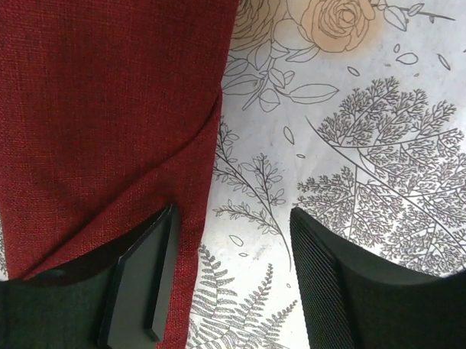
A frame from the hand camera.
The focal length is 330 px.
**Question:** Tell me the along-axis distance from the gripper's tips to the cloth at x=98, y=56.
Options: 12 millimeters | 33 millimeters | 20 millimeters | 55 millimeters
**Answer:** 33 millimeters

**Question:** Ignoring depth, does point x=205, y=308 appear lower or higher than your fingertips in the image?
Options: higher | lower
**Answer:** lower

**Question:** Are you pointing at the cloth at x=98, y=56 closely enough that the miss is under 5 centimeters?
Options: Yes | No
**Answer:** No

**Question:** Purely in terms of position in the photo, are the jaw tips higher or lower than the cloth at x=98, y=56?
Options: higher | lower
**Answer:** lower

